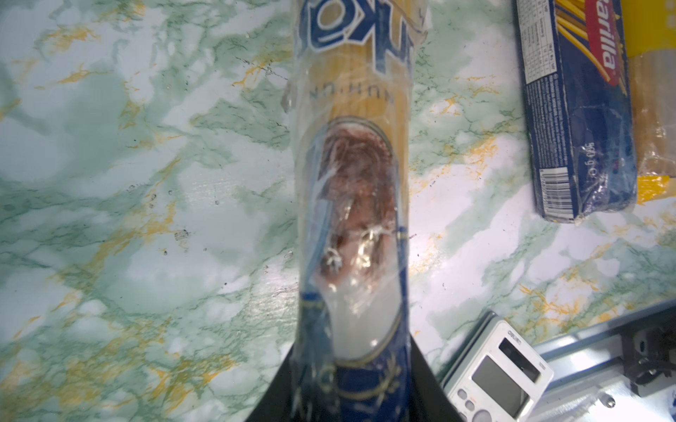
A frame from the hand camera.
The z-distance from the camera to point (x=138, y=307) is six inches.
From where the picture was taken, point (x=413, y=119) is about eight inches away.
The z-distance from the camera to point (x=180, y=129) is six inches.
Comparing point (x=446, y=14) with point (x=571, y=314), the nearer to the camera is point (x=446, y=14).
